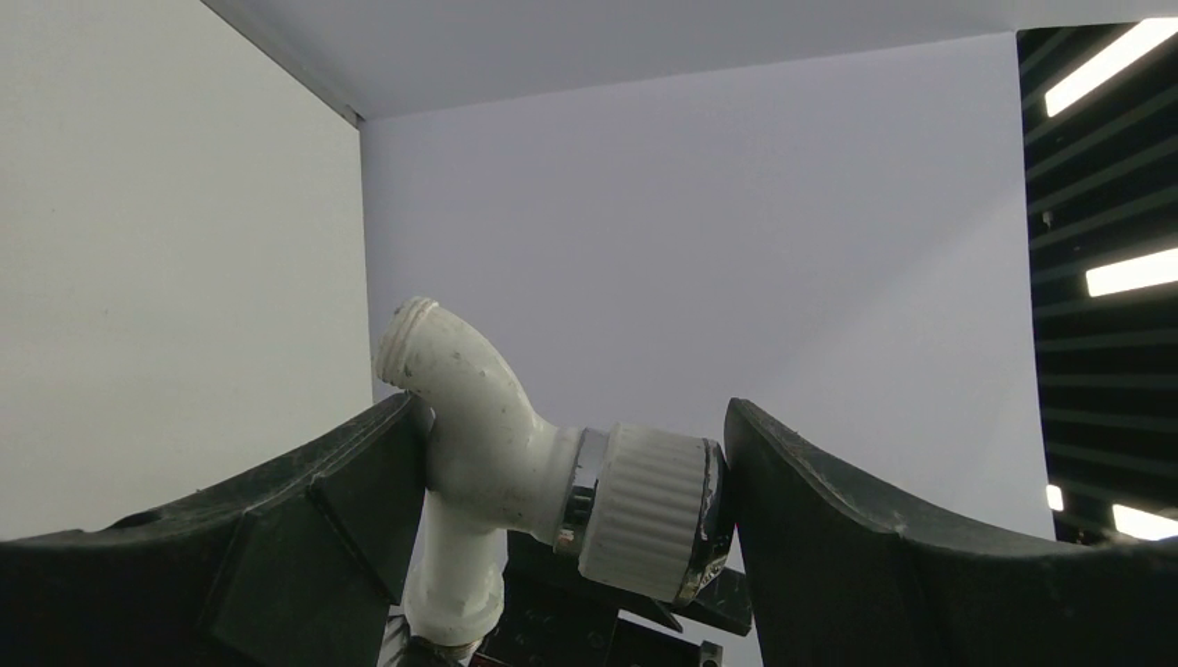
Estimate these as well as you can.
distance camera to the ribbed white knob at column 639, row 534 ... 5in
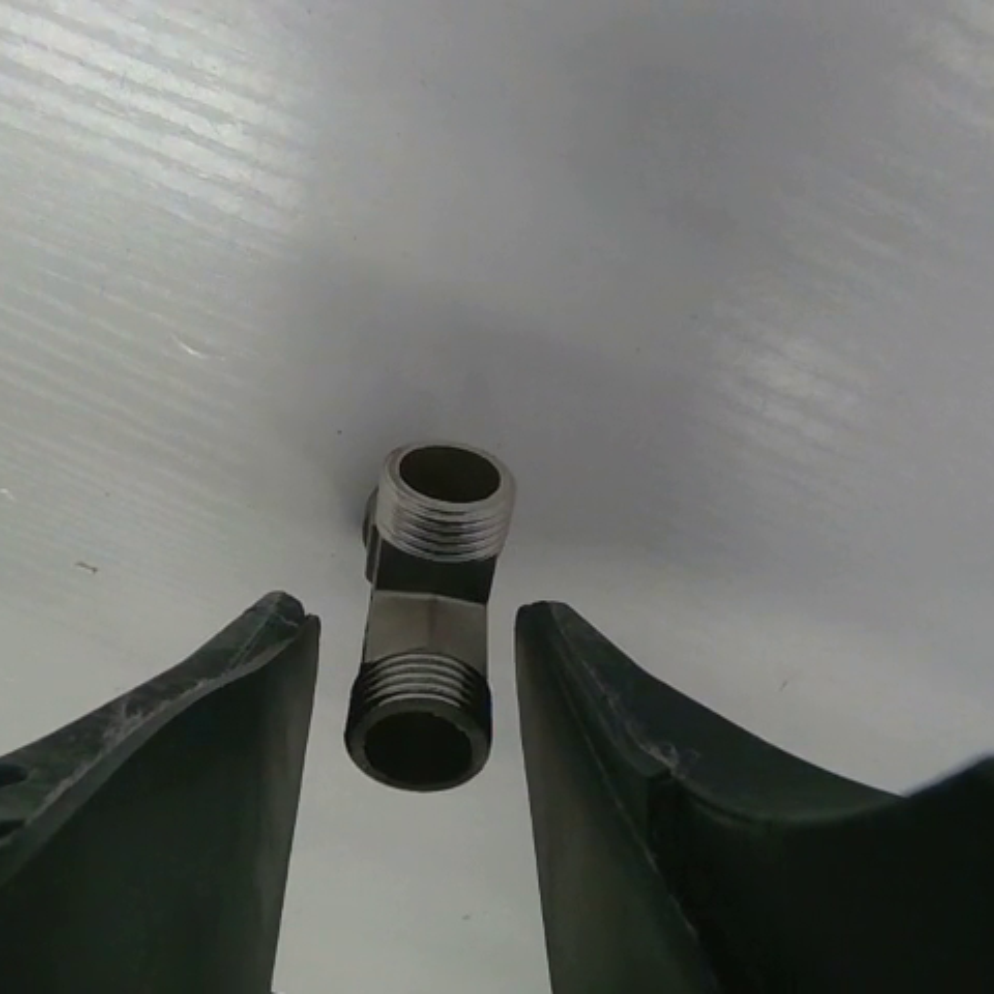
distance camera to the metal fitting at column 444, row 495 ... 5in
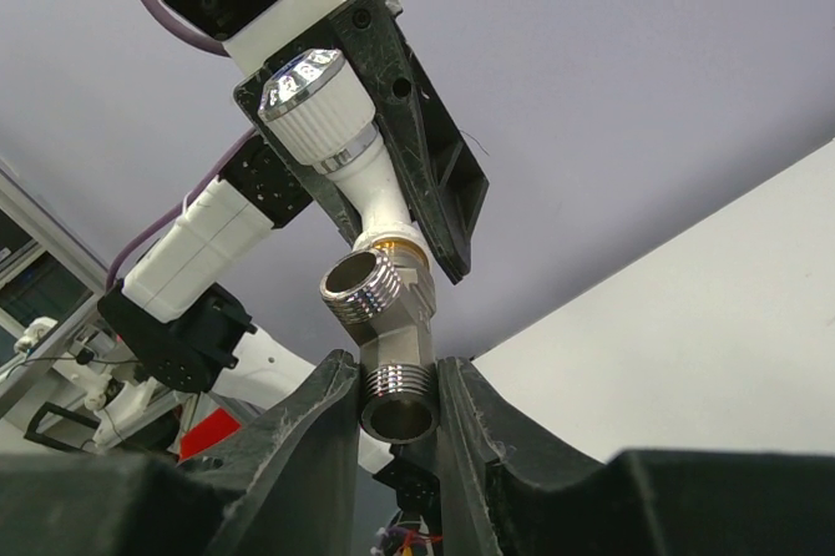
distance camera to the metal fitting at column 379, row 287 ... 6in
